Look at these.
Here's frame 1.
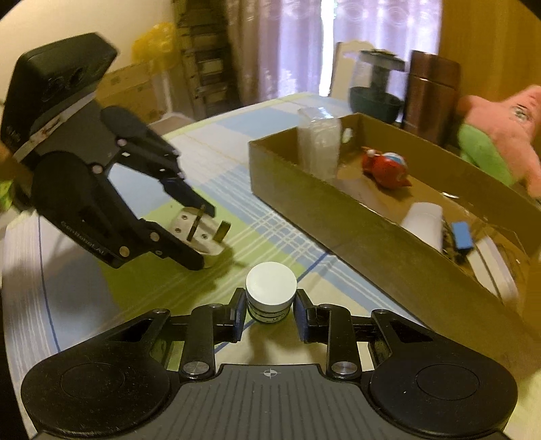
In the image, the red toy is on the right.
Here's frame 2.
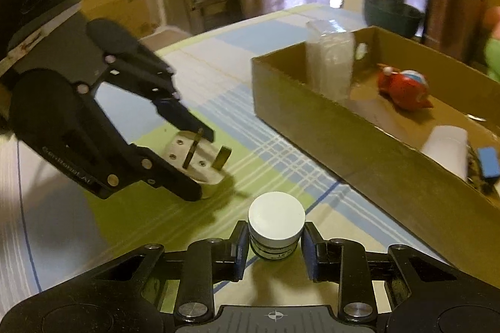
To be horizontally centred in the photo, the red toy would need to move left.
